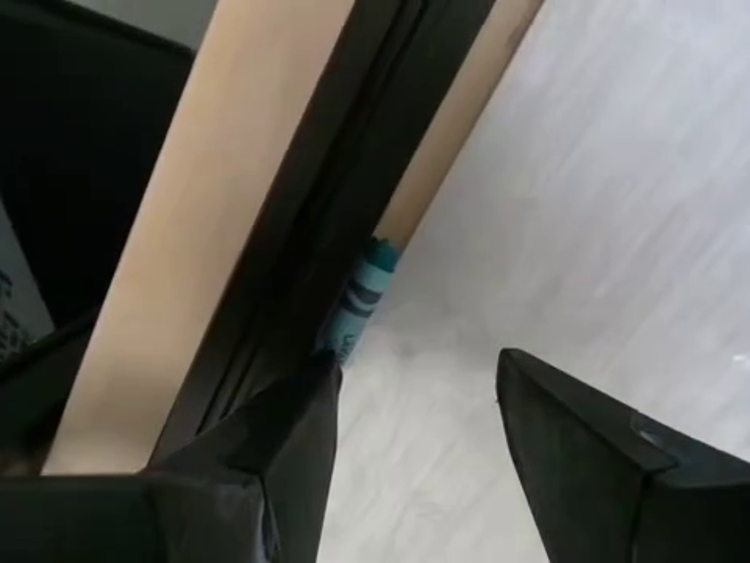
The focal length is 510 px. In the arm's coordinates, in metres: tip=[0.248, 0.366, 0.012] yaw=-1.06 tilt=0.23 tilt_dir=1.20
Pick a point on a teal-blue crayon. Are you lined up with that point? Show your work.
Teal-blue crayon: pixel (358, 297)
Going straight down, the gripper lands at: (419, 363)
Offset right in the image ≈ -0.012 m
Offset up in the image ≈ 0.018 m
Image right, in the arm's axes = (cos(yaw), sin(yaw)) = (cos(-1.06), sin(-1.06)) = (0.489, -0.872)
Image up, in the arm's axes = (-sin(yaw), cos(yaw)) = (0.872, 0.489)
Move = offset right * image right + offset up * image up = -0.012 * (0.489, -0.872) + 0.018 * (0.872, 0.489) = (0.010, 0.019) m
New position = tip + move = (0.248, 0.366) + (0.010, 0.019) = (0.258, 0.385) m
Length of the move = sqrt(0.010^2 + 0.019^2) = 0.021 m
Lined up (within 0.02 m)? 0.021 >= 0.02, so no
